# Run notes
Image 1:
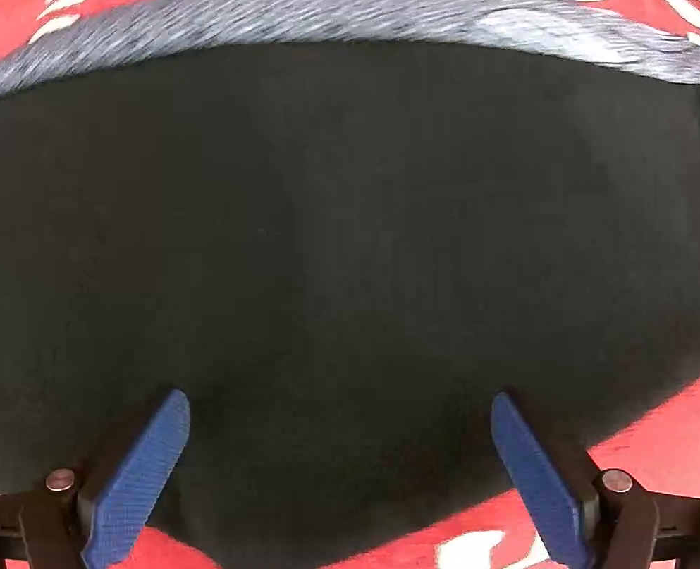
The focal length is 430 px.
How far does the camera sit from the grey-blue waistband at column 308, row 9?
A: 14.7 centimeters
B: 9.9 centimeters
A
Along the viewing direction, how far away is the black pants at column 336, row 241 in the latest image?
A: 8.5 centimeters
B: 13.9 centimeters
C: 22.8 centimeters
B
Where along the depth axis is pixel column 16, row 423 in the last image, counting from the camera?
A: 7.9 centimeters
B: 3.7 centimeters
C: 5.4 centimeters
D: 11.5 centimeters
D
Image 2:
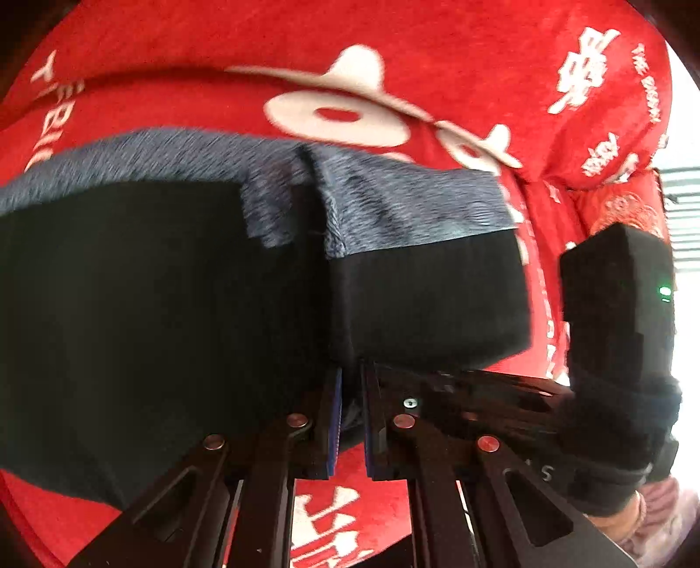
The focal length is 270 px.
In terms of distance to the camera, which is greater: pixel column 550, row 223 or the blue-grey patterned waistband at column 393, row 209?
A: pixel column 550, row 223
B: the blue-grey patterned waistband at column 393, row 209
A
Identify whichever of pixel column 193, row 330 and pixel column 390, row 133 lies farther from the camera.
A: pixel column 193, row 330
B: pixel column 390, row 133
B
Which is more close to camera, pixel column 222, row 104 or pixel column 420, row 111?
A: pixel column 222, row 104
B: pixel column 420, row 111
A
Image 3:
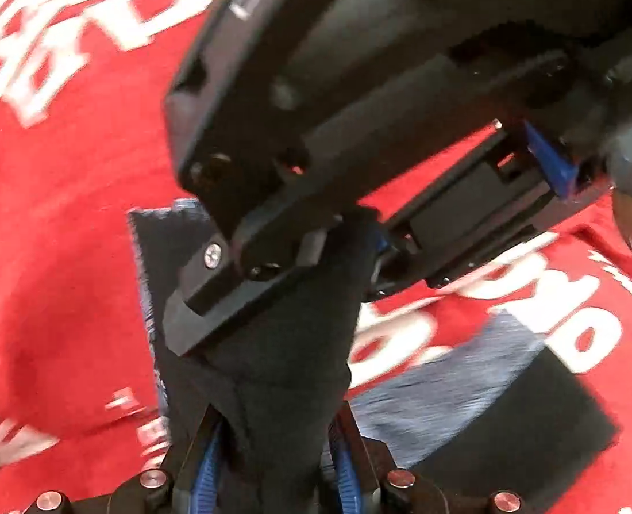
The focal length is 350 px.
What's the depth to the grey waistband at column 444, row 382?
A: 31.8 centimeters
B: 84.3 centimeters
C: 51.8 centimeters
A
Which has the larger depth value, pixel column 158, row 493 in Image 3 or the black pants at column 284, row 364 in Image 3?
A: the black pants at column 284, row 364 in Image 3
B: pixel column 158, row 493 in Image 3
A
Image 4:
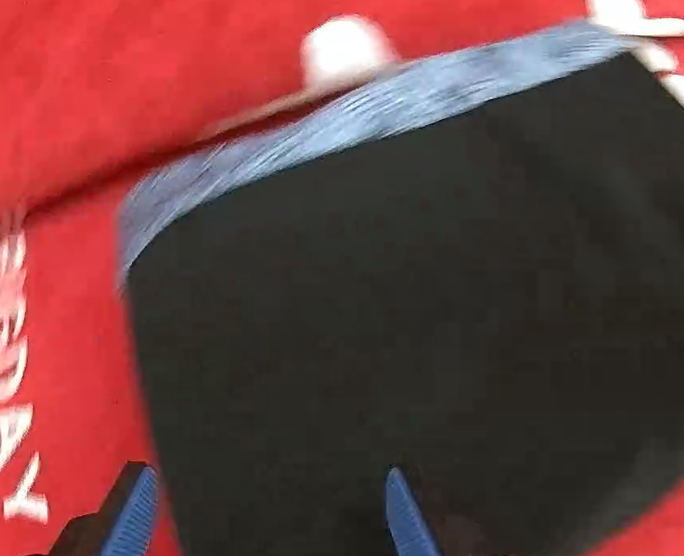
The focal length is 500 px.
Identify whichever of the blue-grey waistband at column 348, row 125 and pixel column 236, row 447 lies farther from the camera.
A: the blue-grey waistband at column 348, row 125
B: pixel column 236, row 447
A
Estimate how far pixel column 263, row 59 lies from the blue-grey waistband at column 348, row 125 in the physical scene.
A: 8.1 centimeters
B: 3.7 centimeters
A
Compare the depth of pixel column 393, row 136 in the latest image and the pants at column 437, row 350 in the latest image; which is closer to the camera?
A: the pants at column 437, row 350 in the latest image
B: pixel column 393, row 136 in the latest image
A
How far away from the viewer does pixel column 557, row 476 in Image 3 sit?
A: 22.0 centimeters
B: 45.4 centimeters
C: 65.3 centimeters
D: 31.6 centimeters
A
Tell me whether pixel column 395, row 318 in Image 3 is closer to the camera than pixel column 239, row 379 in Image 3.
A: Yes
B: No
B
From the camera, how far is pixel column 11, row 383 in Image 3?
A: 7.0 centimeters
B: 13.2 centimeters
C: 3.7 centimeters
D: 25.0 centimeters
D
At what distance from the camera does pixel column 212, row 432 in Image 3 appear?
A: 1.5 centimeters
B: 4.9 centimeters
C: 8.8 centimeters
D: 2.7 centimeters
C
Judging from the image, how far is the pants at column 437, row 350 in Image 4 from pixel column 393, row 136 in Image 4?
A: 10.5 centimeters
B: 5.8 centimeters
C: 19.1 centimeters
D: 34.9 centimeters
A
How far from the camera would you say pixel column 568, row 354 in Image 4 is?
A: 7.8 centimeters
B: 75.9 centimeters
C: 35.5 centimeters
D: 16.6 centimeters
D
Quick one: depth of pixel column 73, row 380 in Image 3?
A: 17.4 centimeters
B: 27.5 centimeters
B
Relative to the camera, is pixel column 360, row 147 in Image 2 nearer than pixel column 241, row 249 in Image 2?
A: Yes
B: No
B
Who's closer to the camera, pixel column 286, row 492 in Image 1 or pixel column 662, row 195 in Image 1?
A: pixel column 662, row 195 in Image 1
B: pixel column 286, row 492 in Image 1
B
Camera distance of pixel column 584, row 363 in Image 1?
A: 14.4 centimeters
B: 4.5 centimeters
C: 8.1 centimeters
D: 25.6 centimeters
A
